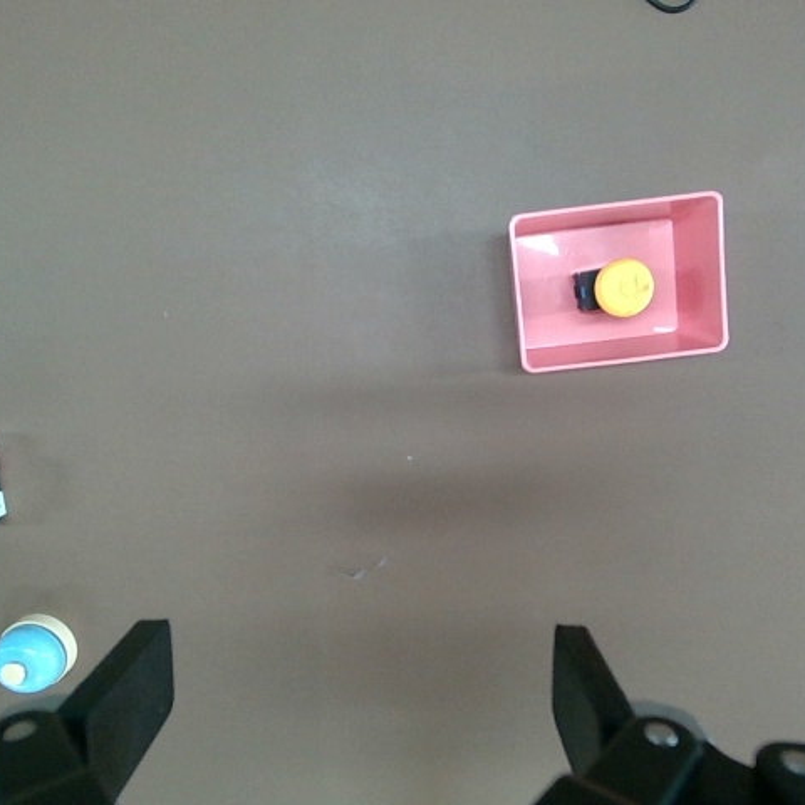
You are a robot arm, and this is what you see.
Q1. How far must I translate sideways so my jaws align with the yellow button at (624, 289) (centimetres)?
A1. right by 15.5 cm

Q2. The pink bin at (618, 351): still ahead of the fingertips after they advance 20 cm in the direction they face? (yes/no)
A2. yes

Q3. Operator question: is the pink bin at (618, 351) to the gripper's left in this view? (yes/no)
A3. no

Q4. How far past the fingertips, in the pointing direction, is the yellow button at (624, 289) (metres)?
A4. 0.279 m

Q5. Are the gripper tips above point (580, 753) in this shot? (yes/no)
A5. yes

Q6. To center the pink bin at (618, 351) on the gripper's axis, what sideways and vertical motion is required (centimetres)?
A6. right by 16.6 cm / up by 6.2 cm

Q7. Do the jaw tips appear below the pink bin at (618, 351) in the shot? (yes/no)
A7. yes

